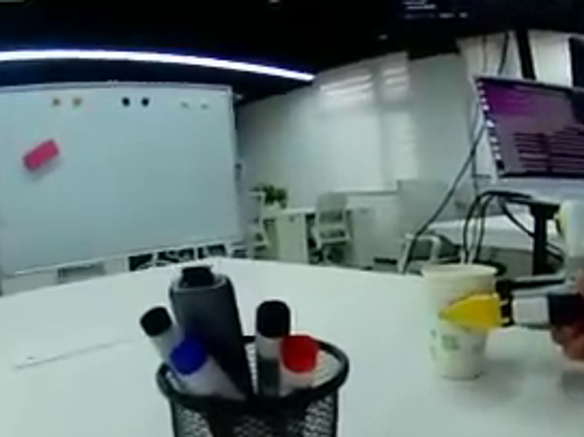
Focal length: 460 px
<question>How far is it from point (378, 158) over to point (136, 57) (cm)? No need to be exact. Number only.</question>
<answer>308</answer>
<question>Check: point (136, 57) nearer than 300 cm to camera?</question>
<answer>No.</answer>
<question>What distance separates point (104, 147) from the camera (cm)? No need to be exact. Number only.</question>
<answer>137</answer>
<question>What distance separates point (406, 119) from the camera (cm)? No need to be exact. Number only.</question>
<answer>537</answer>
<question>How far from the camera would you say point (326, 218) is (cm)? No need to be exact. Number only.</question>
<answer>516</answer>
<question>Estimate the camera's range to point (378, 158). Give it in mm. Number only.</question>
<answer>5651</answer>
